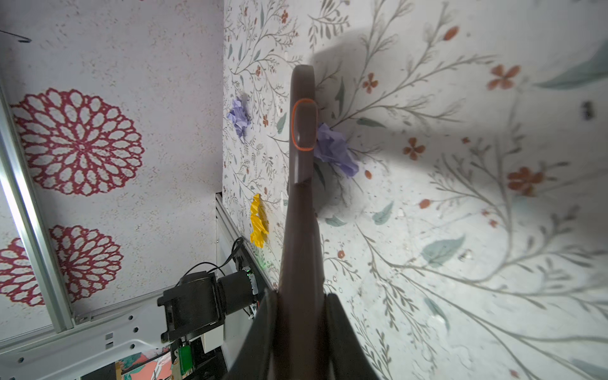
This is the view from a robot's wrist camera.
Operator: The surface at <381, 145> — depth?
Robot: 6.6 inches.
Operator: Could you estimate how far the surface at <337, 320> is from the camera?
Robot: 2.9 inches.
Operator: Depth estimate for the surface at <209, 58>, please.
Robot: 20.4 inches.
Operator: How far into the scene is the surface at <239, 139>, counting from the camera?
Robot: 17.2 inches.
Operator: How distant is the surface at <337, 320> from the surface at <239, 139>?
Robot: 16.2 inches.
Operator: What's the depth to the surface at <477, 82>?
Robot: 4.6 inches.
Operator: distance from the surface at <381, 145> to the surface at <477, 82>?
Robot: 2.6 inches.
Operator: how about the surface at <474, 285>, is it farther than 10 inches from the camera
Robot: No.
